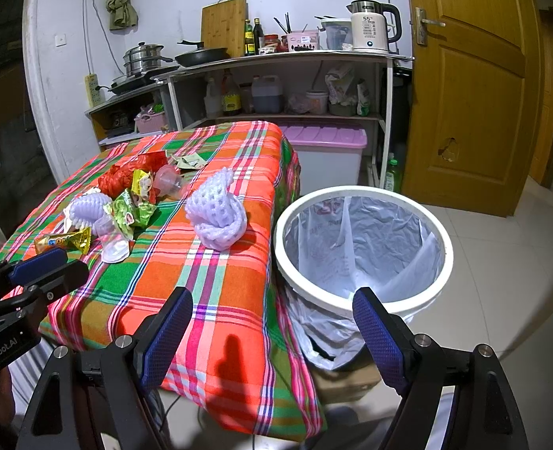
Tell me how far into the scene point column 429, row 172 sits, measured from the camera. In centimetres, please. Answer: approximately 101.4 cm
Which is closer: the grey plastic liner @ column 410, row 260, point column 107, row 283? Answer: point column 107, row 283
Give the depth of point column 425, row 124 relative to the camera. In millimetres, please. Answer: approximately 888 mm
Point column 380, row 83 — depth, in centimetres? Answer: approximately 106.7 cm
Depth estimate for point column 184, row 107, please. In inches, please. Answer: approximately 44.8 in
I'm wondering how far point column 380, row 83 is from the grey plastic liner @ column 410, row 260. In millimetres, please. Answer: approximately 1136 mm
